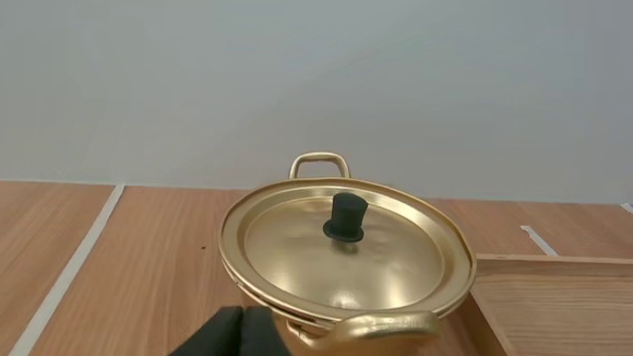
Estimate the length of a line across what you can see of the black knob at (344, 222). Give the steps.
True span ≈ 3.1 cm
Opposite edges: (340, 241), (352, 194)
Span in the image = √((352 - 340)² + (241 - 194)²) = 49 px
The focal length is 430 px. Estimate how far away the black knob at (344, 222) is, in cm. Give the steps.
Depth = focal length × true span / span in the image = 430 × 3.1 / 49 = 27.2 cm
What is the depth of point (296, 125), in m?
0.453
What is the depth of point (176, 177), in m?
0.479
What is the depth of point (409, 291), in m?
0.247
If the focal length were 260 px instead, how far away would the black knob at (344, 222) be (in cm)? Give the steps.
Depth = focal length × true span / span in the image = 260 × 3.1 / 49 = 16.4 cm
